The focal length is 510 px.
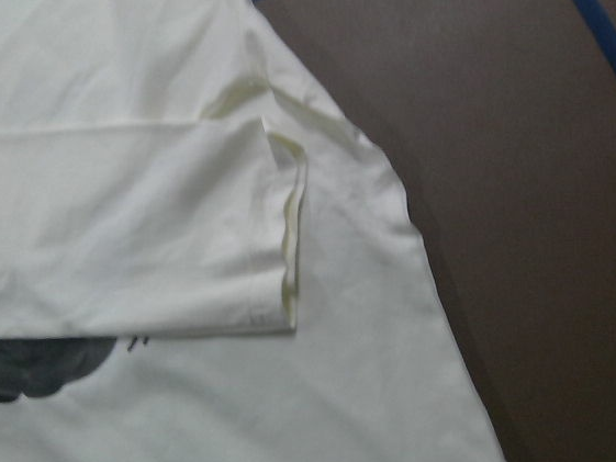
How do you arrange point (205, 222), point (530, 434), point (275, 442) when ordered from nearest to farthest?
1. point (530, 434)
2. point (275, 442)
3. point (205, 222)

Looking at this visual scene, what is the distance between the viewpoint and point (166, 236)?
26.3 cm

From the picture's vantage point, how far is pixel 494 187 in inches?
9.18

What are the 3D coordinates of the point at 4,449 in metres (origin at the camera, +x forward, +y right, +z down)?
(0.259, -0.155, 0.112)

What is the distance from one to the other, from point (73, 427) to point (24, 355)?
0.049 meters

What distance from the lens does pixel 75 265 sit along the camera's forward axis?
268 millimetres

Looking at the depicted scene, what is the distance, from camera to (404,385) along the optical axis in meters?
0.223

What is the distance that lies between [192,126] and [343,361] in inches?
5.73

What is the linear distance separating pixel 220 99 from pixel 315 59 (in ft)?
0.180

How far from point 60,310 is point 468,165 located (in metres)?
0.218

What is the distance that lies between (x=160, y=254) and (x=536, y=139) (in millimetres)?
190

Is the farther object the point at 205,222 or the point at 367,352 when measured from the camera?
the point at 205,222

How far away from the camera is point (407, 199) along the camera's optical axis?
24.1 cm

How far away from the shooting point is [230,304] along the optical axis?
24.5 cm

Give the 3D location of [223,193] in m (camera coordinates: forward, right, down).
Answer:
(0.261, -0.043, -0.019)

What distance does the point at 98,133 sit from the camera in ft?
0.937

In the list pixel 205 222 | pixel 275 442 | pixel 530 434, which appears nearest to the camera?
pixel 530 434

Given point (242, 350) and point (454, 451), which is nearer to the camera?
point (454, 451)

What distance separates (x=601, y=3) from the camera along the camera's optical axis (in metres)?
0.237

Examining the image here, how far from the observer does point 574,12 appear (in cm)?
24.0

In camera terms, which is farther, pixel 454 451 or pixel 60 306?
pixel 60 306

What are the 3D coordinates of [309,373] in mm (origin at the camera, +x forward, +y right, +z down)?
(232, 1, 65)

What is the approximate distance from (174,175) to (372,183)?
106 mm
